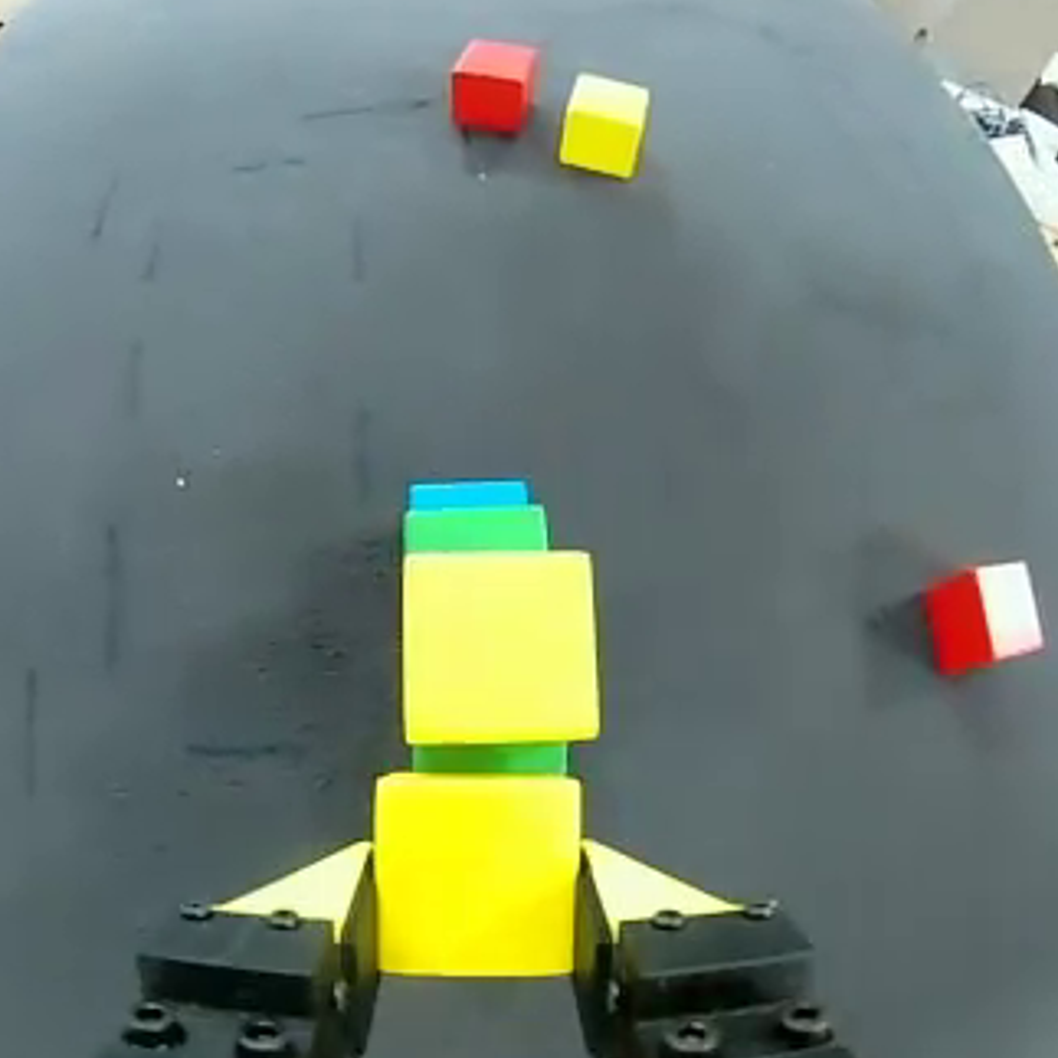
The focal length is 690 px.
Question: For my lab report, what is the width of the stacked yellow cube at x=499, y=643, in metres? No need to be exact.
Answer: 0.03 metres

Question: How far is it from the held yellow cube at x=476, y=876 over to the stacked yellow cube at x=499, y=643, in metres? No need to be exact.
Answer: 0.04 metres

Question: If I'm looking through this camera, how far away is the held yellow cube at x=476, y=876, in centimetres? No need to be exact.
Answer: 10 centimetres

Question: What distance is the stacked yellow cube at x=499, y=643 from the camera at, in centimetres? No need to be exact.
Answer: 11 centimetres

